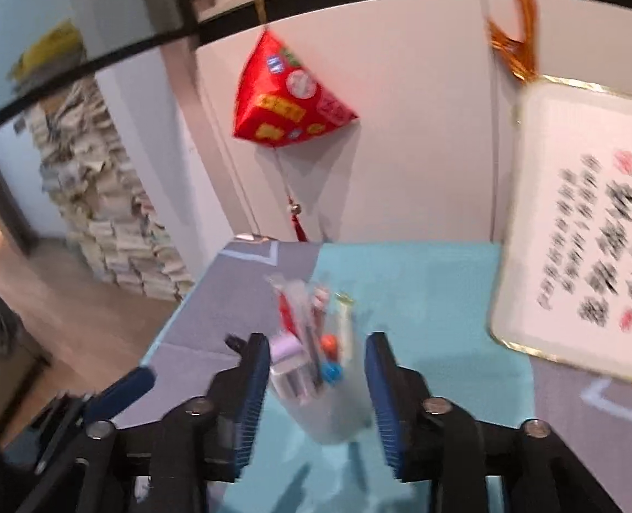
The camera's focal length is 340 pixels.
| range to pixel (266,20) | 19 inches. |
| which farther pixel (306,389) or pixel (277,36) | Pixel (277,36). |
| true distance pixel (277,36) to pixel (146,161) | 16 inches. |
